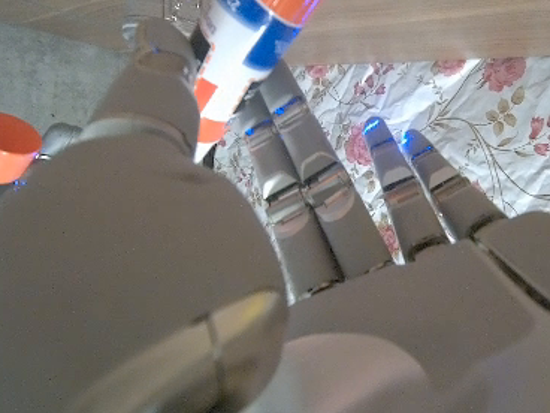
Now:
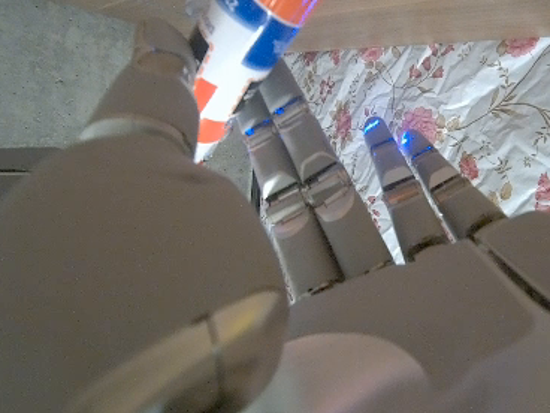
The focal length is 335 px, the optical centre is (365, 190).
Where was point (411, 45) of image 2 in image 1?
[355, 64]
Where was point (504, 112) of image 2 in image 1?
[440, 126]
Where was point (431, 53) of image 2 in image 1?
[373, 71]
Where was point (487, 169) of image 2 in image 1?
hidden
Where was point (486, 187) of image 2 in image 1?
hidden
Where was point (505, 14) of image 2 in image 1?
[434, 39]
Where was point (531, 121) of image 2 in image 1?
[463, 134]
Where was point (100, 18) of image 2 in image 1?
[25, 31]
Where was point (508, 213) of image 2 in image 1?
hidden
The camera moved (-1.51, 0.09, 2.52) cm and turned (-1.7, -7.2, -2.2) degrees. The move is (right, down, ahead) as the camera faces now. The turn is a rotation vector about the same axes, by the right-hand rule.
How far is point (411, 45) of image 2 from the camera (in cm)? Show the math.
In image 1: (355, 64)
Lens distortion: small, but non-square pixels can throw off triangulation
Depth by eye ≈ 60.6 cm
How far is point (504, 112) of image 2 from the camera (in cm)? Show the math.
In image 1: (440, 126)
Lens distortion: small, but non-square pixels can throw off triangulation
Depth by eye ≈ 51.6 cm
